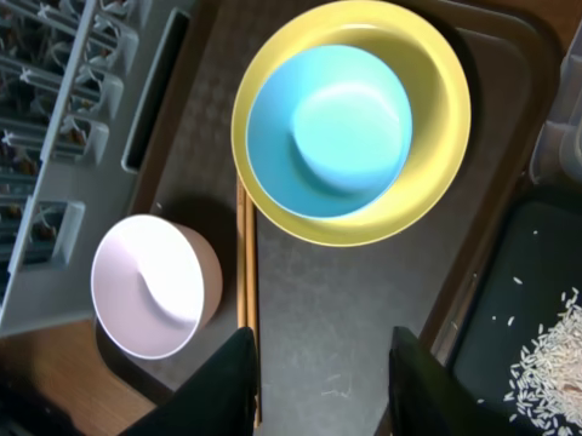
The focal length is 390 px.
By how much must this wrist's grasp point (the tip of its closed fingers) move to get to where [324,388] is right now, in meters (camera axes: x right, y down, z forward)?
(0.021, 0.105, 0.227)

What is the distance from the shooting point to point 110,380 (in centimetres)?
41.4

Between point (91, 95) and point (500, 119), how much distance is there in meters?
0.308

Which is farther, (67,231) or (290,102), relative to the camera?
(67,231)

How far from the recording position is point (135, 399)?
1.314 feet

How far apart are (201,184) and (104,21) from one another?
14.6 cm

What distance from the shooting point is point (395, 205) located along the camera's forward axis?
0.946ft

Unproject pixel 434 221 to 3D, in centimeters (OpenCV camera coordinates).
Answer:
(10.7, 0.2, 28.5)

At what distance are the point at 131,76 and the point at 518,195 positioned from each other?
314mm

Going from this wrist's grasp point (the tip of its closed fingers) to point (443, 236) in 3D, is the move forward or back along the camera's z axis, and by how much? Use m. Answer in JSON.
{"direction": "forward", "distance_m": 0.188}

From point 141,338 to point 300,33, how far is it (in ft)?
0.957

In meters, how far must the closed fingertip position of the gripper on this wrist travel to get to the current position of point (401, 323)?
0.221

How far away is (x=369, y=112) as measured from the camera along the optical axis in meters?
0.299

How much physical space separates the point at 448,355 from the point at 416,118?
176mm

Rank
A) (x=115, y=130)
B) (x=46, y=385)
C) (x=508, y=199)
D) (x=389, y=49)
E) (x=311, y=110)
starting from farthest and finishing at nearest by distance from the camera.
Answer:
(x=46, y=385)
(x=115, y=130)
(x=311, y=110)
(x=389, y=49)
(x=508, y=199)

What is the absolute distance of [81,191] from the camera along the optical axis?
33.9 centimetres

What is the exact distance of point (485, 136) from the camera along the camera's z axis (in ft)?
0.889

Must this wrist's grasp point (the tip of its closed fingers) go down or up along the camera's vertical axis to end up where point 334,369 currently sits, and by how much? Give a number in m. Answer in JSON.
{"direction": "down", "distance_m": 0.089}

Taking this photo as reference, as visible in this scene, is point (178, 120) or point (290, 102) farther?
point (178, 120)

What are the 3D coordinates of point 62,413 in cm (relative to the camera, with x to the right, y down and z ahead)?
(-24.7, 21.3, 44.2)

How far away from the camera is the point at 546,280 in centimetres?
25.7

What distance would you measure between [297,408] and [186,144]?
0.254 meters

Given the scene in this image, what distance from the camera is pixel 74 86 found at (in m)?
0.300

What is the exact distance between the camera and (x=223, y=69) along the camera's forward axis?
14.00 inches

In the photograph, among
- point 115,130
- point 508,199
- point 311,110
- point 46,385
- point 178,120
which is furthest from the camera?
point 46,385

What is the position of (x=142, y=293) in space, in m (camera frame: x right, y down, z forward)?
(-0.141, 0.072, 0.386)
